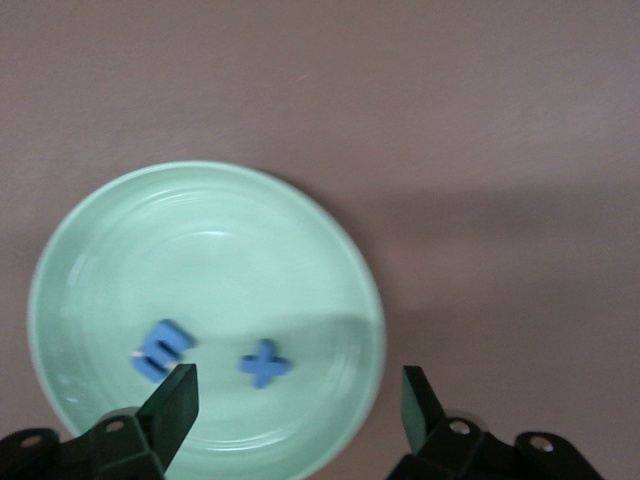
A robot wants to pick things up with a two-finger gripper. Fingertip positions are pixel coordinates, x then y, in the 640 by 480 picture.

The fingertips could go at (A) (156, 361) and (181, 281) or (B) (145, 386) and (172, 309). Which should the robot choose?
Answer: B

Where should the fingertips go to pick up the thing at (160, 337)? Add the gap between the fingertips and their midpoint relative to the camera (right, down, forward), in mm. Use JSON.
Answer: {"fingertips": [[134, 390], [191, 307]], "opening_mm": 67, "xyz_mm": [-99, 65, 239]}

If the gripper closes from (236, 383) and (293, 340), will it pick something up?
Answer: Yes

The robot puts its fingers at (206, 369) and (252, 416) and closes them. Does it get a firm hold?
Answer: No

